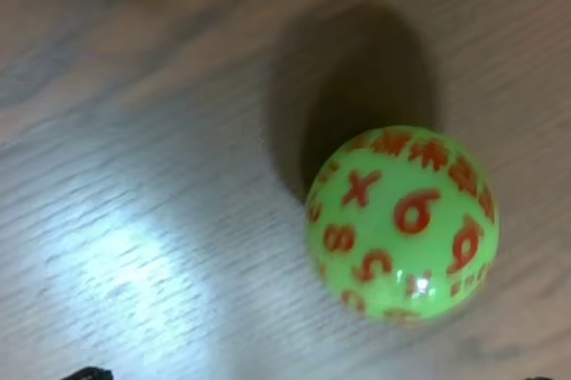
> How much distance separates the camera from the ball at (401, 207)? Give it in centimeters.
The depth is 14.6 cm.
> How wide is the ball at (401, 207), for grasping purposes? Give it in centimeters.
5.9 cm wide.
